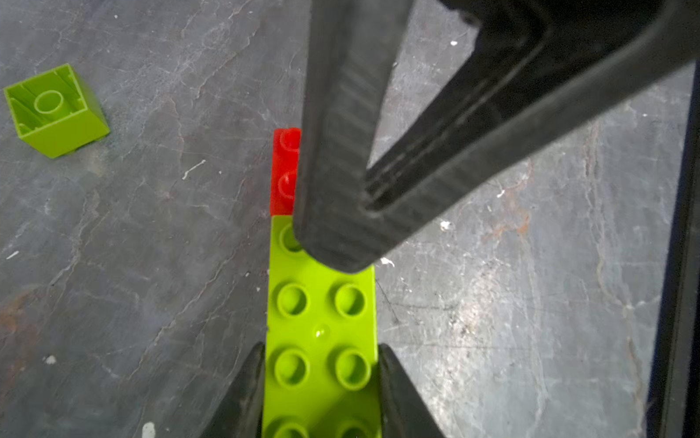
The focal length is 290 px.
Find the distance between the spot at pixel (433, 379) and the camera. 0.144 m
Find the distance between the lime oblong lego brick located at (320, 329) and the camera. 0.084 m
Find the distance between the spot at pixel (253, 4) and the camera. 0.195 m
Find the distance between the spot at pixel (366, 313) and the camera. 0.086 m
Find the distance between the spot at pixel (115, 229) and the camera. 0.139 m
